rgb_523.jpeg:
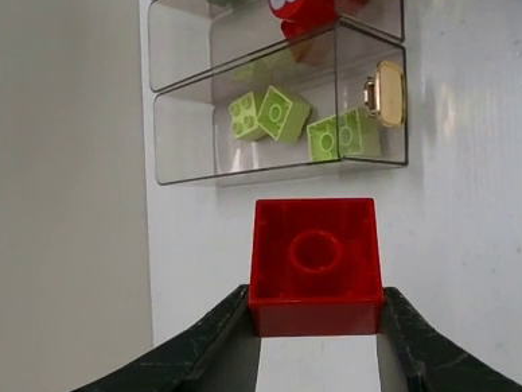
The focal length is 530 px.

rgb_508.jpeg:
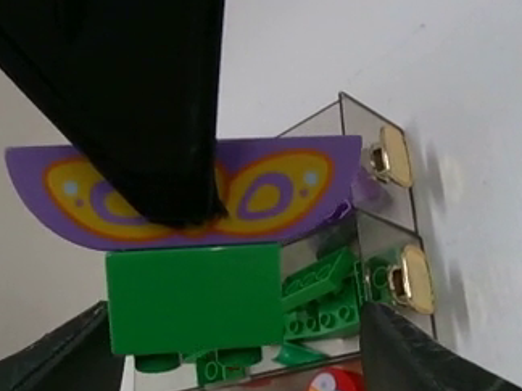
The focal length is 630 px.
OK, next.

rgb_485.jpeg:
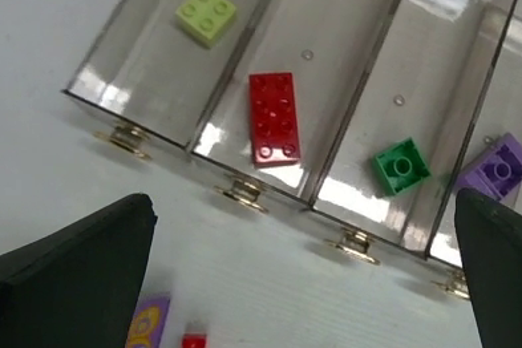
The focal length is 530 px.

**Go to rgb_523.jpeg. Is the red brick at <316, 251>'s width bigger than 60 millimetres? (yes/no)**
no

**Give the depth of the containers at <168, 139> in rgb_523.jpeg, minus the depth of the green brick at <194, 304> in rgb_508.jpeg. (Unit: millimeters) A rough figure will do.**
349 millimetres

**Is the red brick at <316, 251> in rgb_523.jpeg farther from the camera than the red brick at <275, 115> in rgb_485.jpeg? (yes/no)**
no

